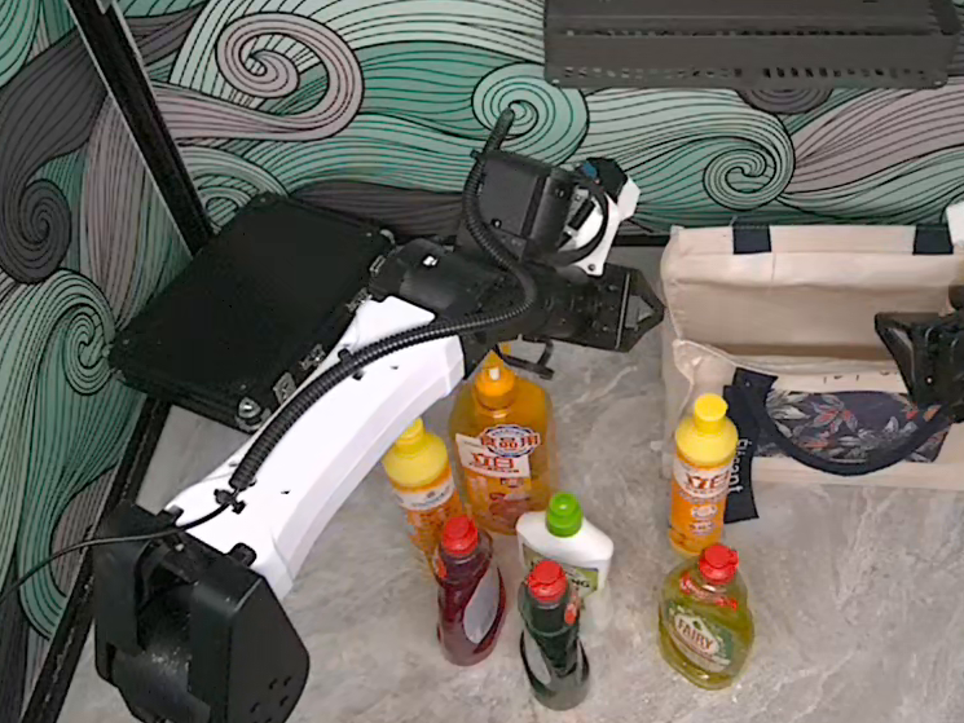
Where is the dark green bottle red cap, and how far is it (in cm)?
(558, 668), 77.3 cm
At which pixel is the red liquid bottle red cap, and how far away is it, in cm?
(471, 617), 80.3 cm
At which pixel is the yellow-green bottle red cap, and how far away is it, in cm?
(709, 626), 79.1 cm
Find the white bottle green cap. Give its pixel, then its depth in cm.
(560, 533), 78.3 cm
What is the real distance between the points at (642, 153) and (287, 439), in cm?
76.5
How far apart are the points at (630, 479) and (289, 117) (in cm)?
59.5
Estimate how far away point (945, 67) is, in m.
0.927
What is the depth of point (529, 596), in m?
0.738
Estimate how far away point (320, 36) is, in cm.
105.5
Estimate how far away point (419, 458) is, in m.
0.787
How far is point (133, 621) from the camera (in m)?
0.460
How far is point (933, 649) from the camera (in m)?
0.892
